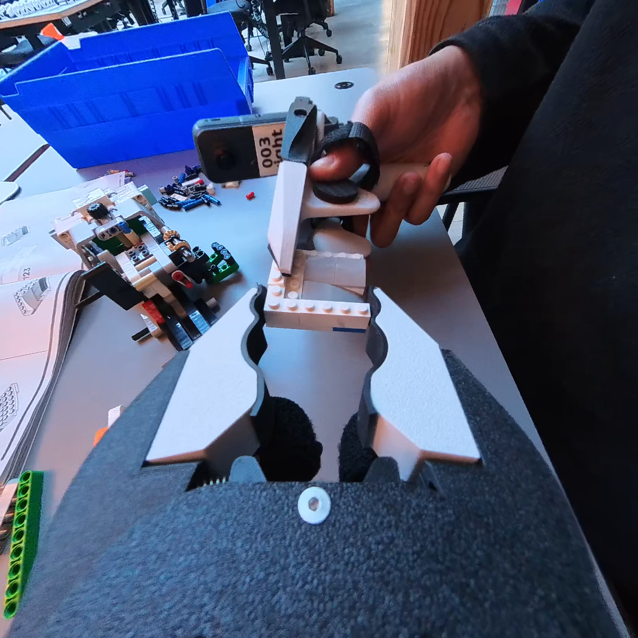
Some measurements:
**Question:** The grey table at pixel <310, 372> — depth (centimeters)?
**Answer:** 19.5 centimeters

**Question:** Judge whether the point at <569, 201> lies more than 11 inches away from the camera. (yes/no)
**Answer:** no

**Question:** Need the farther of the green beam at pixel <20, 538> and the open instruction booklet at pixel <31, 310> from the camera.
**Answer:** the open instruction booklet

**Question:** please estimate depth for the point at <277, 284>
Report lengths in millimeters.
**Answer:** 128 millimeters

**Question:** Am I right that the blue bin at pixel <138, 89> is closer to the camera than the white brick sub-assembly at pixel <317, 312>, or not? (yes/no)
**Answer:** no

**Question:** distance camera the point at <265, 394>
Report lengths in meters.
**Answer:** 0.079 meters

